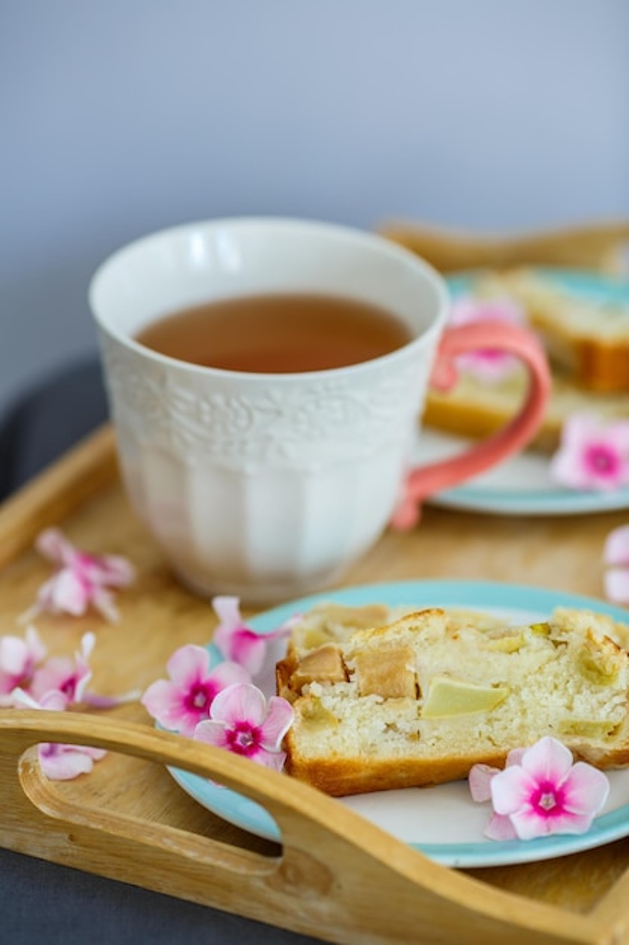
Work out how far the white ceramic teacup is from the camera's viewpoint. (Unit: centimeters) That's 51.5 centimetres.
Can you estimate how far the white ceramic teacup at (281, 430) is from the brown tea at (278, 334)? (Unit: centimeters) That's roughly 5.6 centimetres.
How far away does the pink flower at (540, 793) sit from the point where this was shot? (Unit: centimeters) About 45.5 centimetres.
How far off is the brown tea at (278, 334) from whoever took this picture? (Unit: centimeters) Estimated at 56.5 centimetres.
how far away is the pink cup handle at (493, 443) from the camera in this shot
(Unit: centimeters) That's 58.1 centimetres.
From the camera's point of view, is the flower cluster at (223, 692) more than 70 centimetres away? no
